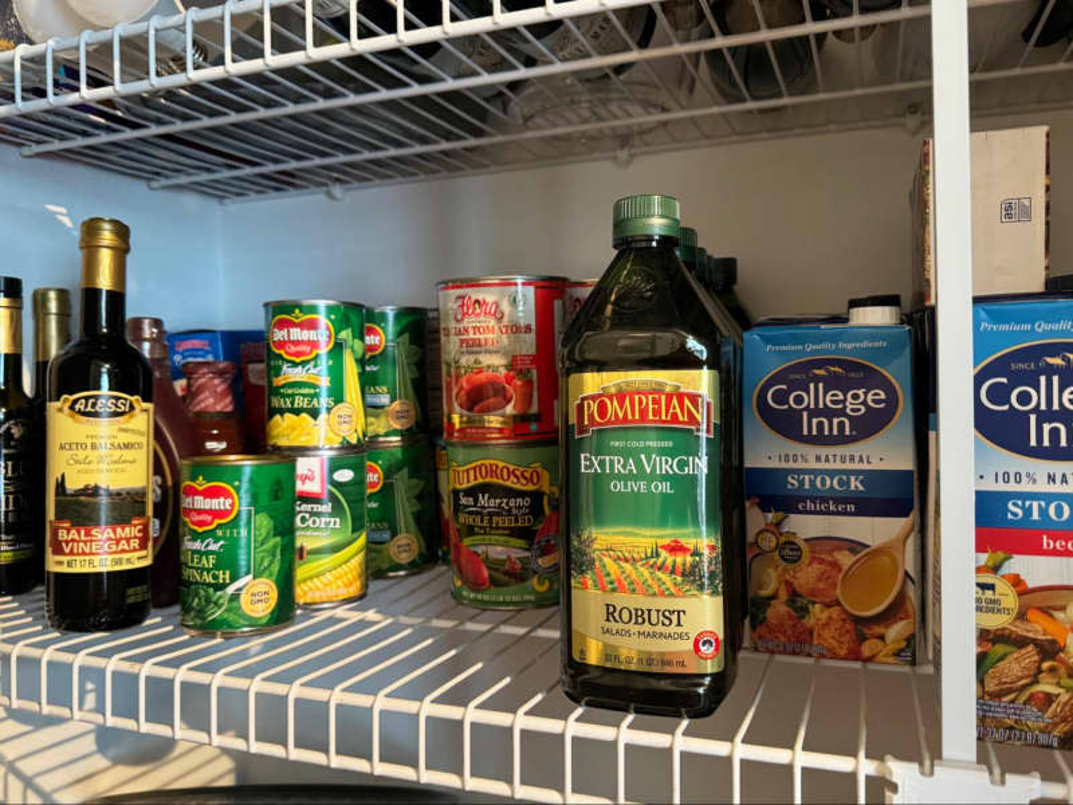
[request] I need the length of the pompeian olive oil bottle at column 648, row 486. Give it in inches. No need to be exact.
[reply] About 11 inches.
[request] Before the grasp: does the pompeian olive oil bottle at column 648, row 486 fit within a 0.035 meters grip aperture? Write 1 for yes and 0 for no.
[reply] 0
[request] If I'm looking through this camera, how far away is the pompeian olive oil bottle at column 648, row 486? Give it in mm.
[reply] About 662 millimeters.
